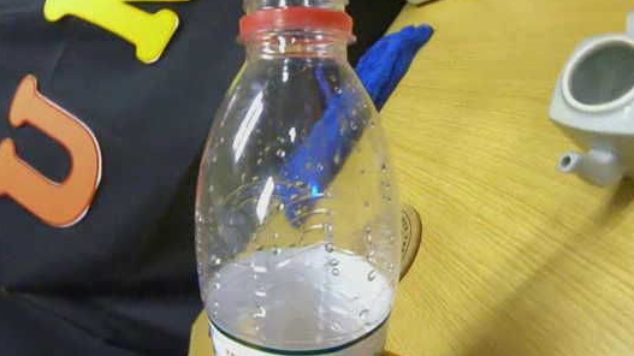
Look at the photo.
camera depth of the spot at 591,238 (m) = 0.157
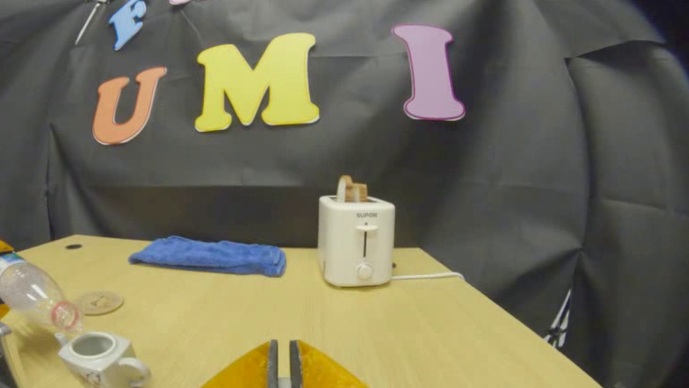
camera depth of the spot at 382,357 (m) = 0.274
